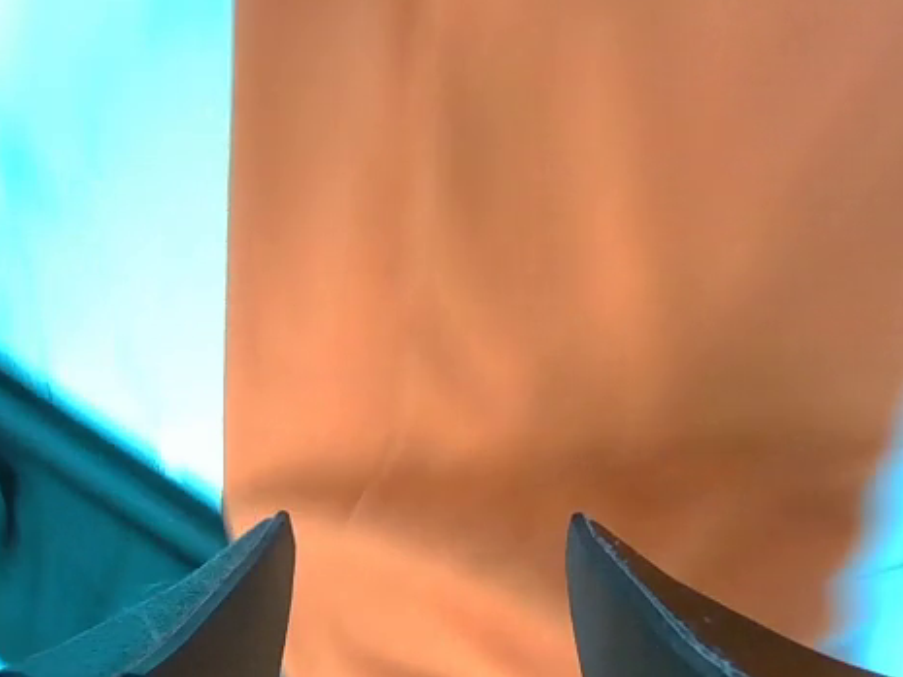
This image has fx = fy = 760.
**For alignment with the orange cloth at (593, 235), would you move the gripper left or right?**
Right, as far as I can tell.

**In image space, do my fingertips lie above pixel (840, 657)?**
Yes.

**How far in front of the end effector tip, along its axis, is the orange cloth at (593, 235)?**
Roughly 85 mm.

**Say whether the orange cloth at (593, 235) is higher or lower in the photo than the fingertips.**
In the photo, the orange cloth at (593, 235) appears higher than the fingertips.

